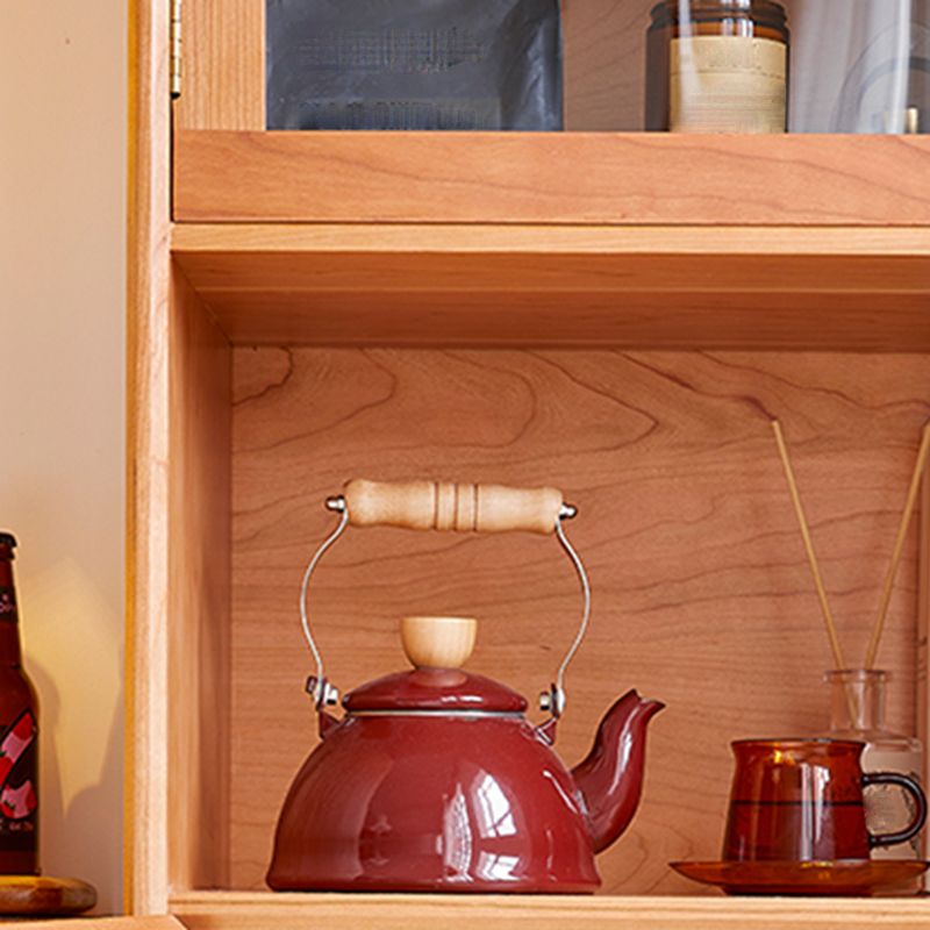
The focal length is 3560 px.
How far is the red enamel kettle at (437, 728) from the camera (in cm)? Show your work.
Edge pixels: (465, 484), (465, 892)
Real size ≈ 23.3 cm
Size in the image = 892 - 484 = 408 px
Depth = focal length × real size / size in the image = 3560 × 23.3 / 408 = 203.3 cm
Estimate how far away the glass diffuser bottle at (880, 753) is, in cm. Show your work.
Edge pixels: (850, 669), (918, 856)
Real size ≈ 12.4 cm
Size in the image = √((918 - 850)² + (856 - 669)²) = 199 px
Depth = focal length × real size / size in the image = 3560 × 12.4 / 199 = 221.8 cm
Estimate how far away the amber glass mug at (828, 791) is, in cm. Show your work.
Edge pixels: (729, 802), (927, 802)
Real size ≈ 11.6 cm
Size in the image = 927 - 729 = 198 px
Depth = focal length × real size / size in the image = 3560 × 11.6 / 198 = 208.6 cm
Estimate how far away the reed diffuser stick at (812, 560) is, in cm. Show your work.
Edge pixels: (775, 419), (840, 669)
Real size ≈ 16.7 cm
Size in the image = √((840 - 775)² + (669 - 419)²) = 258 px
Depth = focal length × real size / size in the image = 3560 × 16.7 / 258 = 230.4 cm
